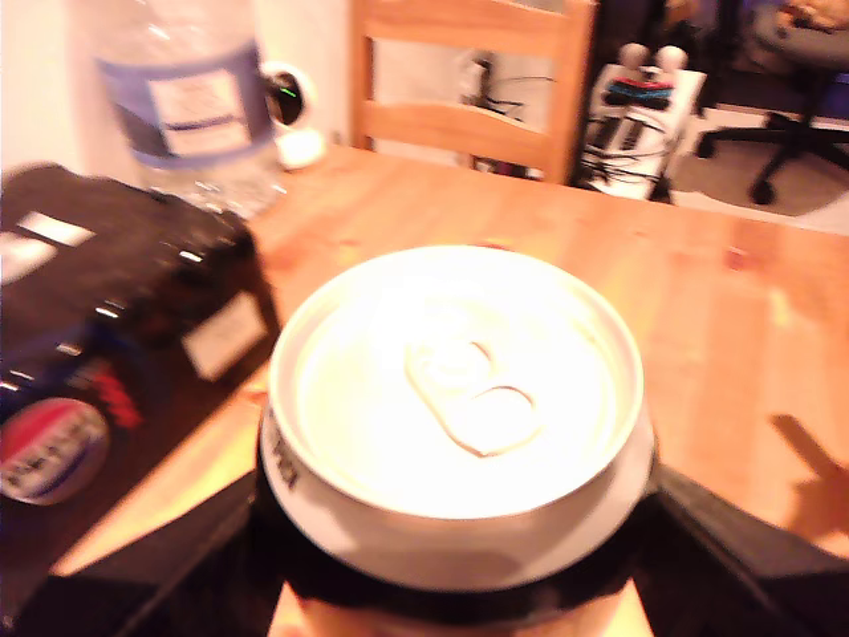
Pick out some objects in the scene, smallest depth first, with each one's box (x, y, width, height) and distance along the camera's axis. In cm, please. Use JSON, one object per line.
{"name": "black Pepsi box", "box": [0, 165, 280, 460], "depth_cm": 36.8}
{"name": "clear plastic water bottle", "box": [77, 0, 206, 218], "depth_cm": 55.1}
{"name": "white round camera", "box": [260, 61, 66, 109], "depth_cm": 71.2}
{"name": "wooden chair", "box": [352, 0, 244, 183], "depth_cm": 73.9}
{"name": "black office chair", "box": [696, 5, 153, 199], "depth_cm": 199.3}

